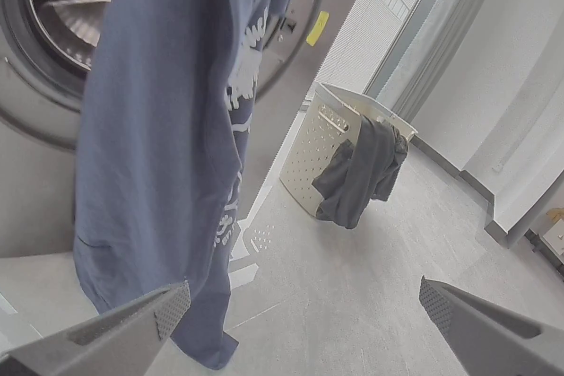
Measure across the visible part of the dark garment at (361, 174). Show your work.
True size: about 29.6 cm
Endpoints: (328, 220), (395, 128)
Size in pixels = sqrt((395 - 328)^2 + (220 - 128)^2) = 114 px
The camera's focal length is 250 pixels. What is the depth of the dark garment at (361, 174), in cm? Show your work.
Depth = focal length * true size / size in pixels = 250 * 29.6 / 114 = 64.9 cm
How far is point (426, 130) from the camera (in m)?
2.229
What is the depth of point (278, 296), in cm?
48.5
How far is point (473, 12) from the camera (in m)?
1.661
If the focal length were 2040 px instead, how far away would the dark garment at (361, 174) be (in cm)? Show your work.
Depth = focal length * true size / size in pixels = 2040 * 29.6 / 114 = 529.7 cm
